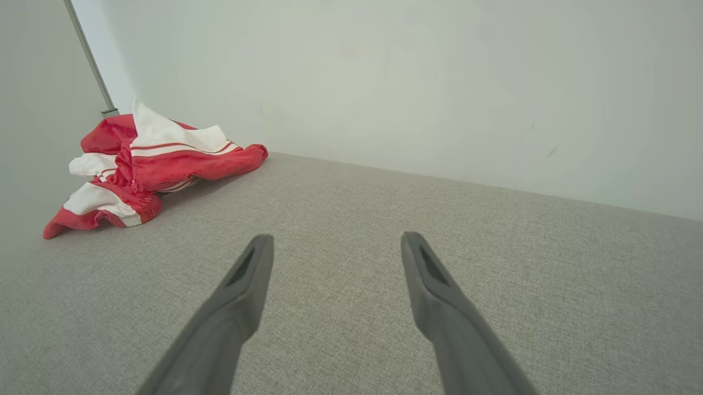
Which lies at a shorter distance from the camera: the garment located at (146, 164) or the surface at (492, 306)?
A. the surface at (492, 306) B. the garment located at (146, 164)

A

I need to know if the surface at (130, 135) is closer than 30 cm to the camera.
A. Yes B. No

B

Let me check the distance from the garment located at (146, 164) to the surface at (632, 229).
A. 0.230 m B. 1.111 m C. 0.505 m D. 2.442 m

C

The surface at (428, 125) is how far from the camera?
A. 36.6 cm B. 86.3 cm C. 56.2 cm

C

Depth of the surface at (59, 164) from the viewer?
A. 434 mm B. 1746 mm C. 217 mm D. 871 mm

D

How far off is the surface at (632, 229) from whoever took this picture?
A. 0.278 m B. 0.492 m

A

